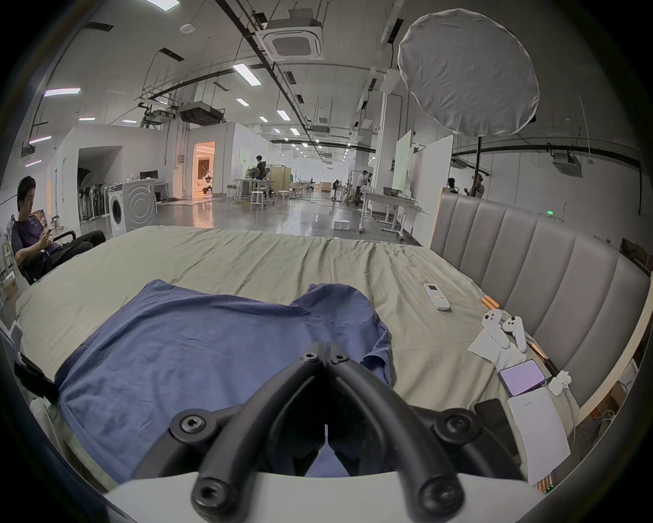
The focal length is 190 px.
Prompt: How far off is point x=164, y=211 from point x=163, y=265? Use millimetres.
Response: 5463 millimetres.

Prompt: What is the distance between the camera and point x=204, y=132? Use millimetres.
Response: 5311 millimetres.

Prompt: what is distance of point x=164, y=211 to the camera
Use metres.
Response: 4.017 metres.

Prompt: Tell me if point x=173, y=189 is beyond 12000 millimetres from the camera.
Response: No.

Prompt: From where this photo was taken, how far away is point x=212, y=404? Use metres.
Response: 0.192 metres.

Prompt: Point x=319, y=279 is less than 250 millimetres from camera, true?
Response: No.

